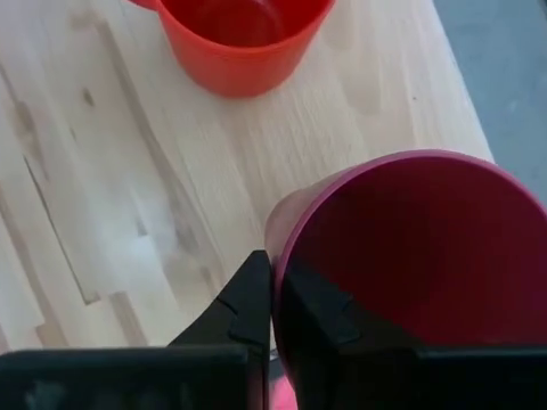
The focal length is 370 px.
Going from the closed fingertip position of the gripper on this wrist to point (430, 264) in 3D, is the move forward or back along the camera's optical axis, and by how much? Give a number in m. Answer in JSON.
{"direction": "forward", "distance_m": 0.035}

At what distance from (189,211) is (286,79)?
0.194m

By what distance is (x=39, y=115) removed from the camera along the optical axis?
1.192ft

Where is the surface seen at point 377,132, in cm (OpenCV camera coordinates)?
(6.9, -4.8, 25.4)

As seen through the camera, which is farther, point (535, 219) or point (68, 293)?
point (68, 293)

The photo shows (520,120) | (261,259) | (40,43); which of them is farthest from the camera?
(520,120)

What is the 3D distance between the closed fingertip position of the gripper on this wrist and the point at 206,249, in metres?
0.288

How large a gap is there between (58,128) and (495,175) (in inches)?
15.37

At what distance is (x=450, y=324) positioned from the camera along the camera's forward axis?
0.443ft

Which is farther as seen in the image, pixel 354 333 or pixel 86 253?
pixel 86 253

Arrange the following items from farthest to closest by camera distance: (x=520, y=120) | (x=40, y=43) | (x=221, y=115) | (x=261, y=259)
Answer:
(x=520, y=120) > (x=40, y=43) > (x=221, y=115) > (x=261, y=259)

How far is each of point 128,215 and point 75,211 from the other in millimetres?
54

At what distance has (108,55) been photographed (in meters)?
0.372

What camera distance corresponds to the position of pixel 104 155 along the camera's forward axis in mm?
372

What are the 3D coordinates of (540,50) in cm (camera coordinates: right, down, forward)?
(93.4, -54.1, 136.4)

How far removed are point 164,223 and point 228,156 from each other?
170 mm

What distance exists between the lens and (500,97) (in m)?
1.338

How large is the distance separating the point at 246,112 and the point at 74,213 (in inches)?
9.30

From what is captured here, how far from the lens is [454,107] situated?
0.856ft

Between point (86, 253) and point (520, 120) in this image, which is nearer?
point (86, 253)

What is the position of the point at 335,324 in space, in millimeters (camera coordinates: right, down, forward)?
(11, 21, 68)

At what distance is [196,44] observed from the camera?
0.528 feet

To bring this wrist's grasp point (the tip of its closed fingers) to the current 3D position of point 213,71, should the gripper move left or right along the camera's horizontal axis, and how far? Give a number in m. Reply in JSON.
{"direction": "left", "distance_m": 0.033}

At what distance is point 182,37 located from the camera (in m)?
0.161

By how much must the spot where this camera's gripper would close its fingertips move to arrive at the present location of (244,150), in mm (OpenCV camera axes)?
(-22, -54, 133)

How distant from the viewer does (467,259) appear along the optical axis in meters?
0.132

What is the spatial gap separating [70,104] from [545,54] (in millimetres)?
1589
